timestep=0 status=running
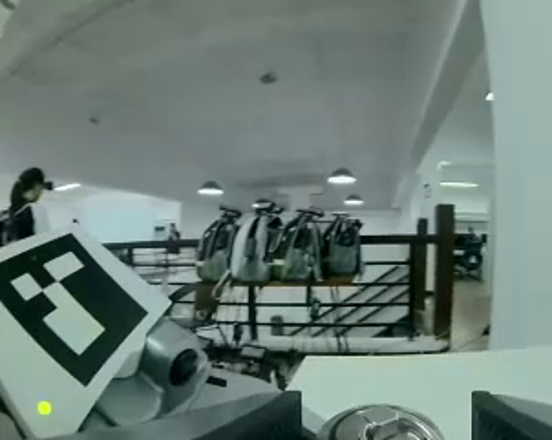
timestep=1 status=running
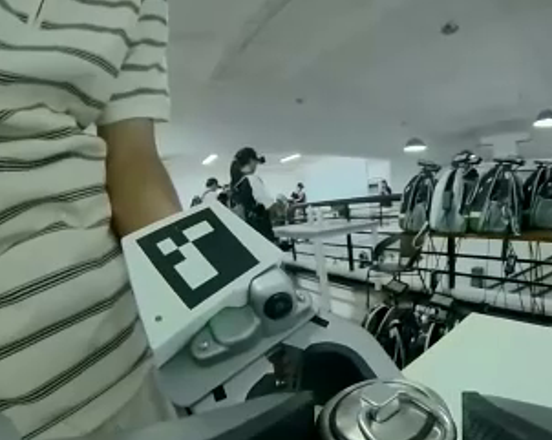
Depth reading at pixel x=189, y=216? It's roughly 0.18 m from the lens.
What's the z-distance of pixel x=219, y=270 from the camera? 0.16 m or so.
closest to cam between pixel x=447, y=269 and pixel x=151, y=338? Closer: pixel x=151, y=338
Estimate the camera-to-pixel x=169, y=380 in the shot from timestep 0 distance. It's about 0.11 m away.
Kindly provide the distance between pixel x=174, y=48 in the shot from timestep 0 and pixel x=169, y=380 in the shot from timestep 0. It's about 4.53 m.
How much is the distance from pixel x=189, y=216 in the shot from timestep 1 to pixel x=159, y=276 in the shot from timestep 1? I'd say 0.05 m.
